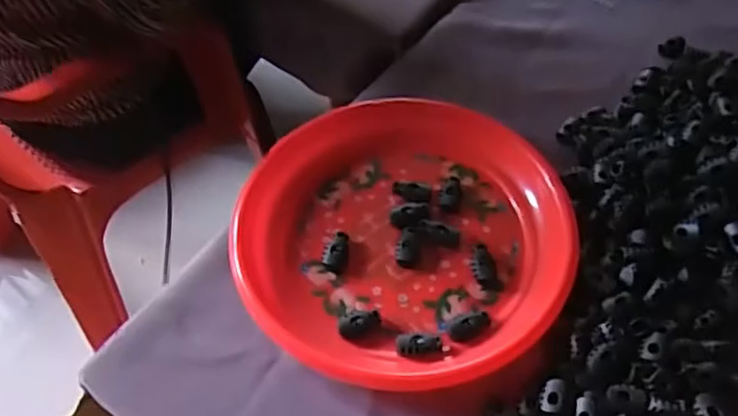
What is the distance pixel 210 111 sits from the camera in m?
0.862

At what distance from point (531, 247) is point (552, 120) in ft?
0.427

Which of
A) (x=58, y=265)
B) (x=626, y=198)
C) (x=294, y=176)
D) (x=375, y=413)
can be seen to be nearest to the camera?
(x=375, y=413)

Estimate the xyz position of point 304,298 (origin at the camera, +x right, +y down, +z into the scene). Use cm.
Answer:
(-4.4, 6.2, 45.1)

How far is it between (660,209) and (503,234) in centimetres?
10.6

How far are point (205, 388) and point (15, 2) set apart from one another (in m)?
0.436

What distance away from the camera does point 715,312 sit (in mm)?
420

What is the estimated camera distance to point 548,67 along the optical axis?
1.888ft

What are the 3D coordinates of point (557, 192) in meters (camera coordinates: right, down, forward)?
(0.132, -0.011, 0.467)

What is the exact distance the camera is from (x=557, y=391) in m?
0.392

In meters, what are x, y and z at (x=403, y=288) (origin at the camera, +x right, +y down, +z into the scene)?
(0.024, 0.055, 0.453)

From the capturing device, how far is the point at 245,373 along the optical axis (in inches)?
16.74

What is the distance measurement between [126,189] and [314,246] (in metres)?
0.419

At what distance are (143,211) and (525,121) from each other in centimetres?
82.8

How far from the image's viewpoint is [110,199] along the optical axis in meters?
0.811

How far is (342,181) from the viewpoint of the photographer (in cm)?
51.2

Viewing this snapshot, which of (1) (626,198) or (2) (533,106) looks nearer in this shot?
(1) (626,198)

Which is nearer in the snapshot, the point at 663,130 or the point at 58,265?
the point at 663,130

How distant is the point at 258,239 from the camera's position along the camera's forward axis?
468mm

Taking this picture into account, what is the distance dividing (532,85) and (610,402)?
28.2 cm

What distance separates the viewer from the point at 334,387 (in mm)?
417

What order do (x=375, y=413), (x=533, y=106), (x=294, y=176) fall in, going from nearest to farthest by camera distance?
1. (x=375, y=413)
2. (x=294, y=176)
3. (x=533, y=106)

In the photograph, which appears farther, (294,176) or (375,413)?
(294,176)
